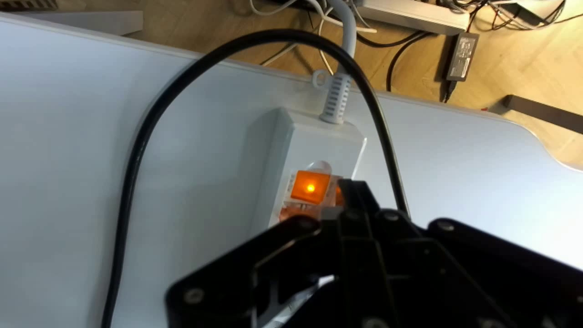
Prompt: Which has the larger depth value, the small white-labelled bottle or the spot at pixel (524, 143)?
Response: not in view

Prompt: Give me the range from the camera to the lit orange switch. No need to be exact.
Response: 0.20 metres

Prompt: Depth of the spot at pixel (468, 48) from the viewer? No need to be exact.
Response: 0.98 metres

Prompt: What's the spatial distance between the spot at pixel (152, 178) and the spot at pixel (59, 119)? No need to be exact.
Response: 0.06 metres

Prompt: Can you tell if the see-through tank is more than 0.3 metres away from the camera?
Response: can't see any see-through tank

